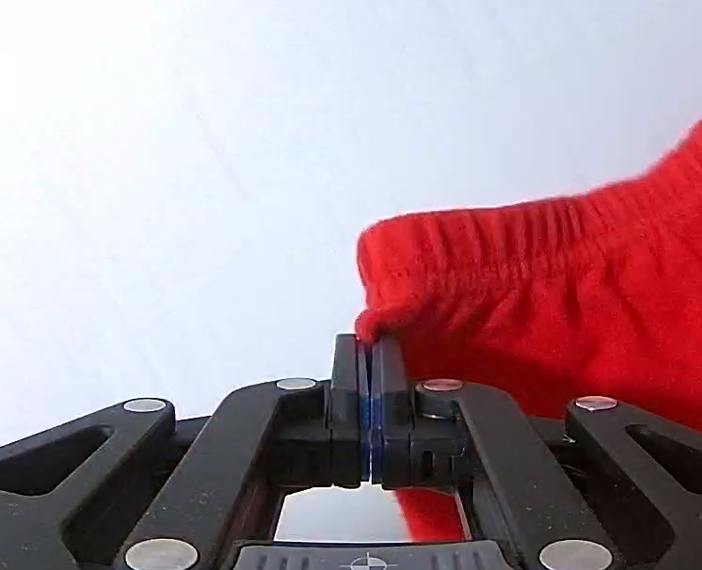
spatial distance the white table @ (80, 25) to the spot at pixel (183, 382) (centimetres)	35.7
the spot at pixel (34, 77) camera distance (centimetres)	61.4
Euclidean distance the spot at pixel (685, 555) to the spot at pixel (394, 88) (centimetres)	56.2
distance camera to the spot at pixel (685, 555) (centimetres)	6.4
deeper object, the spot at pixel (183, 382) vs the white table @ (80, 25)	spot at pixel (183, 382)
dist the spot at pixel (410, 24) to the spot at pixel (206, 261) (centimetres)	28.2
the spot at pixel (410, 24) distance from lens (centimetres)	57.4
